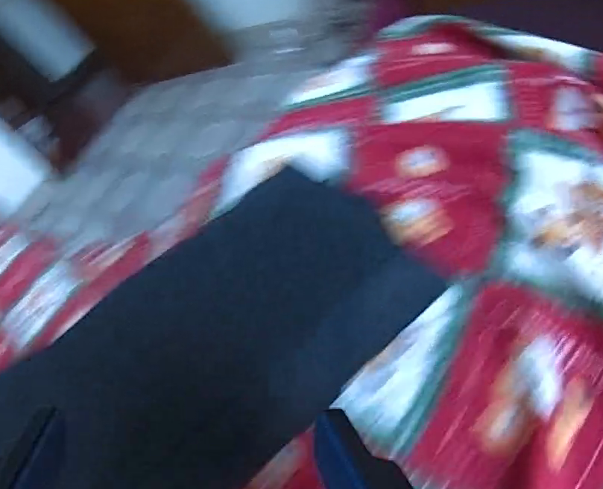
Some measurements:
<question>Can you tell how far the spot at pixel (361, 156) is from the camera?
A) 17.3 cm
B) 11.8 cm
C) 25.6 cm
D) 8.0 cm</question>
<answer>C) 25.6 cm</answer>
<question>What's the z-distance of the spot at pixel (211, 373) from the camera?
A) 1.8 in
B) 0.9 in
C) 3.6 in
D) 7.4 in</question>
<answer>D) 7.4 in</answer>
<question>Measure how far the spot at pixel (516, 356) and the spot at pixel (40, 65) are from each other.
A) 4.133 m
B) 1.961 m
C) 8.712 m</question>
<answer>A) 4.133 m</answer>
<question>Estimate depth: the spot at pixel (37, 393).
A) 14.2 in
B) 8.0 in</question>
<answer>B) 8.0 in</answer>
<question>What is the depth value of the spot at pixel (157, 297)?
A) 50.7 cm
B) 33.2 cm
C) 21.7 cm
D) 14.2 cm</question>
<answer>C) 21.7 cm</answer>
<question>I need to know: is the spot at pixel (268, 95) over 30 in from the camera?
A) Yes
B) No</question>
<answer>A) Yes</answer>
